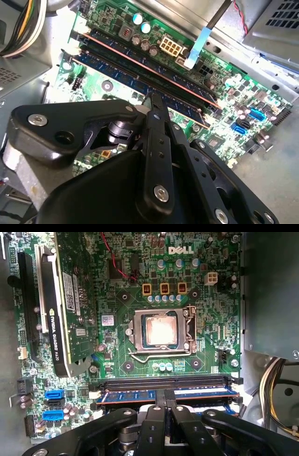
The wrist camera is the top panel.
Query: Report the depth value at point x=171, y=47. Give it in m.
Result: Close to 0.163 m.
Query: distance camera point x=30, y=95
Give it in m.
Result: Maybe 0.171 m.
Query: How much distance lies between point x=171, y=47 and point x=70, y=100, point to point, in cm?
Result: Around 12.2 cm.
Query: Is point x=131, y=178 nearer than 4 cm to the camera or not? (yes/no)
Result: no
